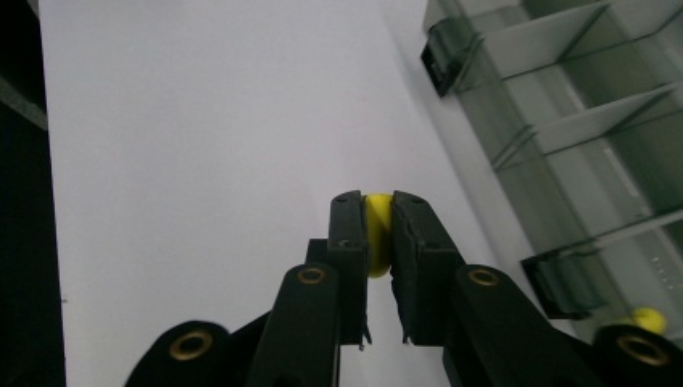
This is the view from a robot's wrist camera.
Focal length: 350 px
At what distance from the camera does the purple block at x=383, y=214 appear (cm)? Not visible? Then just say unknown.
unknown
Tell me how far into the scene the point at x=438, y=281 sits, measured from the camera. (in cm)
Around 7.0 cm
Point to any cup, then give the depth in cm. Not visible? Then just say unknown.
unknown
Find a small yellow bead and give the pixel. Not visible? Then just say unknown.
x=379, y=234
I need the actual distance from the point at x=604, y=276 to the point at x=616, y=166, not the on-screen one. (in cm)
Around 8.4 cm
